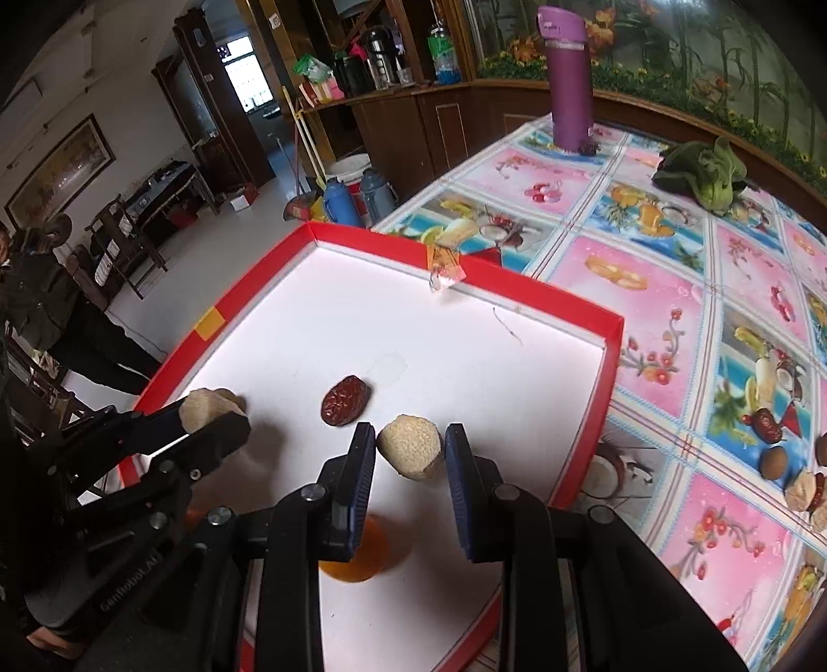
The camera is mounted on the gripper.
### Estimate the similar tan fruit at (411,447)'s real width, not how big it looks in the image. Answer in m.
Around 0.025 m

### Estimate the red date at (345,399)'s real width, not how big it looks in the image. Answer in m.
Around 0.022 m

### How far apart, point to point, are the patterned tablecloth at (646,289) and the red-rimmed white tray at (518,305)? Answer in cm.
Around 10.8 cm

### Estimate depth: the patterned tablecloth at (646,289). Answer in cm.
Around 18.2 cm

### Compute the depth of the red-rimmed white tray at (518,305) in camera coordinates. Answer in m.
Around 0.185 m

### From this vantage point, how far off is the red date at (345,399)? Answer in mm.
Around 156 mm

